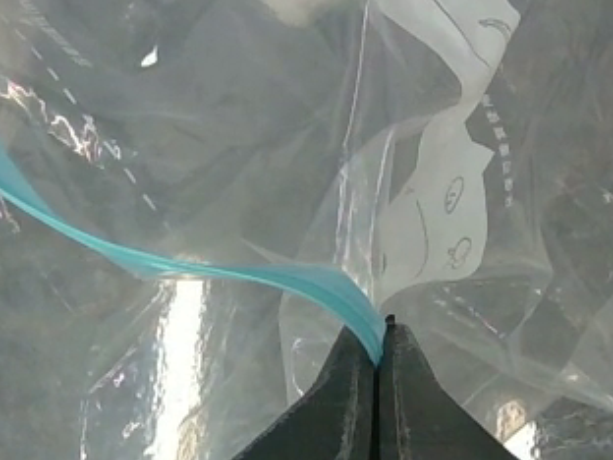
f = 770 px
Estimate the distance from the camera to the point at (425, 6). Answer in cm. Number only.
32.9
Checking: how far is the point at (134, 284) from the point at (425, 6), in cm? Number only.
17.4
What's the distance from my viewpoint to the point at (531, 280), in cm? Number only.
31.5
